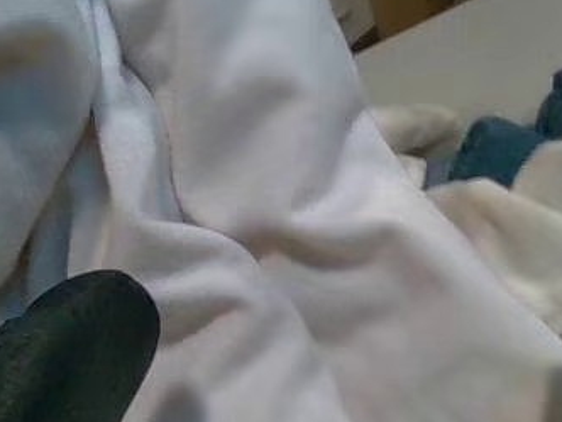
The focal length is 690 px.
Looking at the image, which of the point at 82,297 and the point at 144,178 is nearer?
the point at 82,297

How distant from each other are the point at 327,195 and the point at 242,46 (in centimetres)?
3.9

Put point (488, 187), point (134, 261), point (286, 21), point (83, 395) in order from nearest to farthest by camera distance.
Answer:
1. point (83, 395)
2. point (134, 261)
3. point (286, 21)
4. point (488, 187)

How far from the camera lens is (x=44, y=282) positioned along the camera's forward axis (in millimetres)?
136

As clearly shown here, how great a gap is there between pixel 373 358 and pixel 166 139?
63mm

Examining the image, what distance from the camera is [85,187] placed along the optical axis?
0.141 meters

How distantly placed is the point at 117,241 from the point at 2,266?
0.021 metres

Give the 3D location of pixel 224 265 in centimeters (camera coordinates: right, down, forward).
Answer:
(-1.1, 1.1, 13.6)

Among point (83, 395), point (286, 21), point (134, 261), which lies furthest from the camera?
point (286, 21)

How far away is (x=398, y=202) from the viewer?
0.137 meters

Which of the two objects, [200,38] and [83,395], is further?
[200,38]

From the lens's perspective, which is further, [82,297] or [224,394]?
[224,394]

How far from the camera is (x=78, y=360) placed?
3.11 inches

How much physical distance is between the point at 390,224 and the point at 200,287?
3.9cm

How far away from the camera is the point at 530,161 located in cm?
25.6

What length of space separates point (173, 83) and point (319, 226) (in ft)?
0.149

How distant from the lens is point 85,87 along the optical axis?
13.4 cm

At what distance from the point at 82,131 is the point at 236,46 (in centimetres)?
3.7

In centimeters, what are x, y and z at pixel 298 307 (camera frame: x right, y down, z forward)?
(0.4, 2.0, 14.0)

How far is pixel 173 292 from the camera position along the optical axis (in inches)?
5.18

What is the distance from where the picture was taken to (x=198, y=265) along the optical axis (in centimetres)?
13.5

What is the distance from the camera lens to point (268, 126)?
14.3cm

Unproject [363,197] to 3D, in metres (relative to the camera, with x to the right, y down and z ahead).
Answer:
(0.016, -0.003, 0.137)
